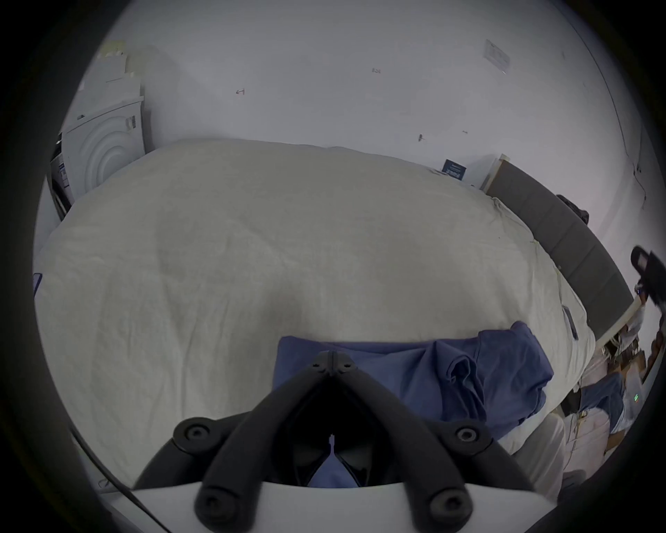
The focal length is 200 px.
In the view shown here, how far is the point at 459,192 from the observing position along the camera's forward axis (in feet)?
2.51

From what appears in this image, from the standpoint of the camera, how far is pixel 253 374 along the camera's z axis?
16.9cm

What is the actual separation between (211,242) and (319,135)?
0.88 metres

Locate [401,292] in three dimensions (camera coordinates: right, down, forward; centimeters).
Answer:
(10.2, 3.8, 28.6)

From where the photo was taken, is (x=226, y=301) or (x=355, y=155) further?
(x=355, y=155)

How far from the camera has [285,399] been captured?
63 millimetres

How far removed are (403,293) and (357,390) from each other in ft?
0.77

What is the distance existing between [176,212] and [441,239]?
58.6 centimetres

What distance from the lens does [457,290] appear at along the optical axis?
1.035ft

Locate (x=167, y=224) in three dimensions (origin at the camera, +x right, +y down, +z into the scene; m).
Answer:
(-0.308, -0.079, 0.273)

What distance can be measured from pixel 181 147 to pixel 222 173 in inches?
20.33

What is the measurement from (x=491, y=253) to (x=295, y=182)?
0.58 meters

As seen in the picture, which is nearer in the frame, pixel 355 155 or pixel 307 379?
pixel 307 379

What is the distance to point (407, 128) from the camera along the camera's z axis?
0.84 meters

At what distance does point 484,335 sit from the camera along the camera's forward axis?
0.754 ft

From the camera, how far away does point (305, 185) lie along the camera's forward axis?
0.46m

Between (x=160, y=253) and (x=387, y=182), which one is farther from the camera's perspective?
(x=387, y=182)

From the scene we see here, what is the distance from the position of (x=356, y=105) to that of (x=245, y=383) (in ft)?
3.63

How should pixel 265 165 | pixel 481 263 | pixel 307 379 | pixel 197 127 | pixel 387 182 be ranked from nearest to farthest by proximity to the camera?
pixel 307 379 < pixel 481 263 < pixel 265 165 < pixel 387 182 < pixel 197 127

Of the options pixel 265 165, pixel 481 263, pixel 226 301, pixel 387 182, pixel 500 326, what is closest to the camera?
pixel 226 301

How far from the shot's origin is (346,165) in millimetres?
654

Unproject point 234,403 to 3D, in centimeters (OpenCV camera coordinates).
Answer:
(-9.5, 13.2, 14.4)

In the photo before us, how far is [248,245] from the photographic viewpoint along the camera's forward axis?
28.4 cm
